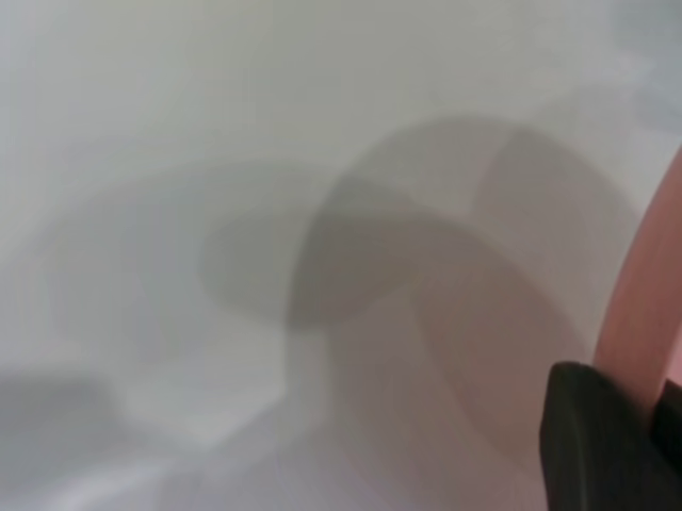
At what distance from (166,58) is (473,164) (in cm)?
10.6

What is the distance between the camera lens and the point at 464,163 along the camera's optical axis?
0.219 meters

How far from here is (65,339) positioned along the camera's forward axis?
0.141m

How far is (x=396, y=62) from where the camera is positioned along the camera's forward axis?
212 mm

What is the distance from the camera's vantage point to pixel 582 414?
10.8 centimetres

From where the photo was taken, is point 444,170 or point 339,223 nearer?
point 339,223

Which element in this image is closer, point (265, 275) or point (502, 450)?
point (265, 275)

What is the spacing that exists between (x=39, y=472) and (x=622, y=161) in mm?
238

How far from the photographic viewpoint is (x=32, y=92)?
0.147m

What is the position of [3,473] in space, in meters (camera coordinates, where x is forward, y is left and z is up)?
(0.130, 0.068, -0.042)

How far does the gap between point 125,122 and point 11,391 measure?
66 millimetres

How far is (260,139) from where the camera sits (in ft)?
0.582

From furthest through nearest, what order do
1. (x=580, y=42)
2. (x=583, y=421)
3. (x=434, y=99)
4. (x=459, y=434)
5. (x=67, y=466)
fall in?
(x=580, y=42) → (x=434, y=99) → (x=459, y=434) → (x=67, y=466) → (x=583, y=421)

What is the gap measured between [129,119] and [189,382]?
0.213ft

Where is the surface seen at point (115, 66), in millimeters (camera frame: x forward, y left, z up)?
(159, 56, 48)

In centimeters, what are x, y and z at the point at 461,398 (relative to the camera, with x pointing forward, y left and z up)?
(19.8, -3.4, -4.1)

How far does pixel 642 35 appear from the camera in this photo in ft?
0.985

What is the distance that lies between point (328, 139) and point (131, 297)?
74 mm

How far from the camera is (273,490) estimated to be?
16.0 cm

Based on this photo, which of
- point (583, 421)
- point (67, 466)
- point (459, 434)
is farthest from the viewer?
point (459, 434)

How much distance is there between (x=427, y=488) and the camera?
0.184m

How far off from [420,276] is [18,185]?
11.1 cm

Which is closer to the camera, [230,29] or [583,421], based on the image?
[583,421]
